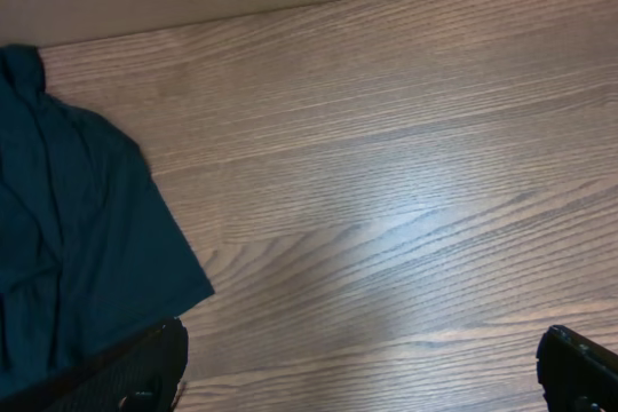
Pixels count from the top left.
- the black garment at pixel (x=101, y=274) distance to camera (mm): 365
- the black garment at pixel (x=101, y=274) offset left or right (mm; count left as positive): 261
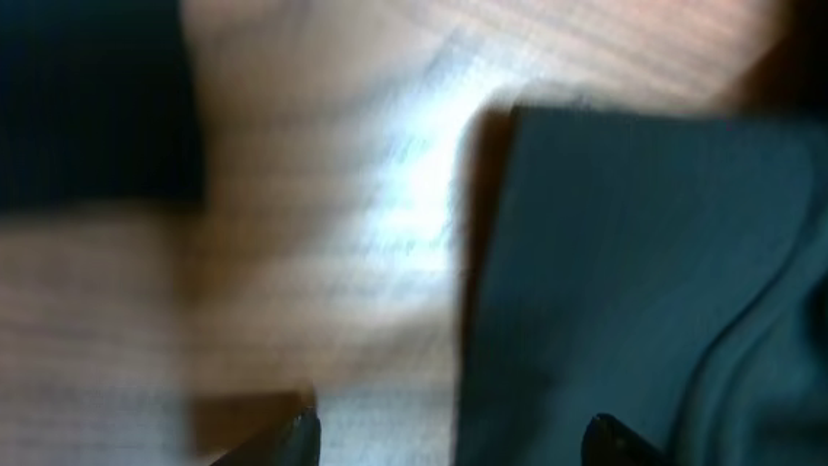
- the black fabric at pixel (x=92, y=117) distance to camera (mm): 79
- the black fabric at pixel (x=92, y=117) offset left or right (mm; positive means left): 60
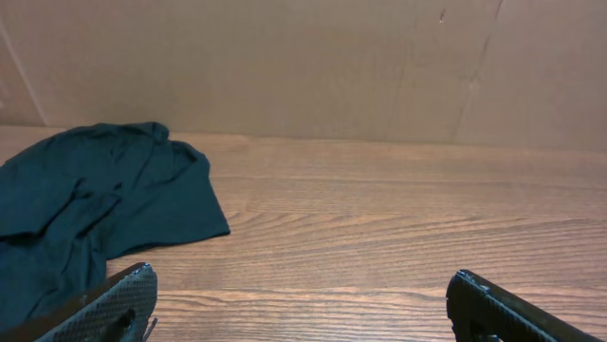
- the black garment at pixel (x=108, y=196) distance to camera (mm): 376
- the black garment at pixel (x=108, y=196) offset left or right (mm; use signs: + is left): 241
